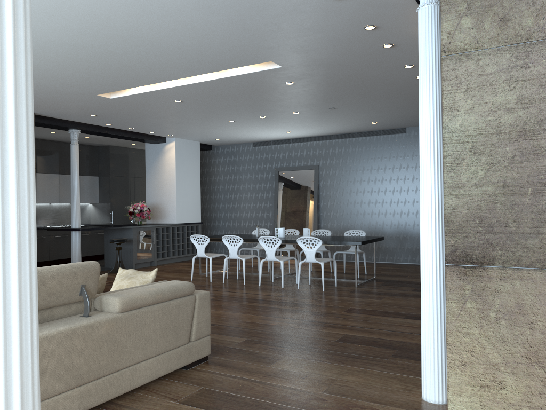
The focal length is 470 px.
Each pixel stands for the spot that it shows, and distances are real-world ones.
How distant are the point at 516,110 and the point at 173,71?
4.60 meters

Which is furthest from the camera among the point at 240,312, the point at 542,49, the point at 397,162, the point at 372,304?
the point at 397,162

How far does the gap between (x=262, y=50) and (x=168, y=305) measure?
2977 millimetres

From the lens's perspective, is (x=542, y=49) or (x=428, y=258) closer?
(x=542, y=49)

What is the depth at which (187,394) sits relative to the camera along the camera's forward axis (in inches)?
130

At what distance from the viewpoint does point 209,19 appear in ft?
14.0

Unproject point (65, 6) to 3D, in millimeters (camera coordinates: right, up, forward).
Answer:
(-1729, 1658, 3947)

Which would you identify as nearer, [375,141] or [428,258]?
[428,258]

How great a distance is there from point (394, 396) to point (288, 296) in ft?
12.2

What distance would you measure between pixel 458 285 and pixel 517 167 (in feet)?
1.97

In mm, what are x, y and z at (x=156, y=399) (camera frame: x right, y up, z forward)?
(-791, -1320, 3211)

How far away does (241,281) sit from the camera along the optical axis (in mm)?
8336

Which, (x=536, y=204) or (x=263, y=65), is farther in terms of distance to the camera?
(x=263, y=65)

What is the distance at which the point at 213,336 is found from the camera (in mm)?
4784

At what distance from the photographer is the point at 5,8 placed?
58cm

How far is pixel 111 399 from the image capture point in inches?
122

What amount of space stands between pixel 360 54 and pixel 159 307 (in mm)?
3564

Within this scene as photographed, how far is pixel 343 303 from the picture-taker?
6277 millimetres

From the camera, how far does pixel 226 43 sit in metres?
4.91

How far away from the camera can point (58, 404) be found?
9.06ft

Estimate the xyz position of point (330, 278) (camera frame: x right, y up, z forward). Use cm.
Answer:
(101, -130, 831)

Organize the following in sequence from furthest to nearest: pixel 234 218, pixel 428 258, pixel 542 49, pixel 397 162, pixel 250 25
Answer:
1. pixel 234 218
2. pixel 397 162
3. pixel 250 25
4. pixel 428 258
5. pixel 542 49

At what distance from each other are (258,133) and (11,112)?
10.4 m
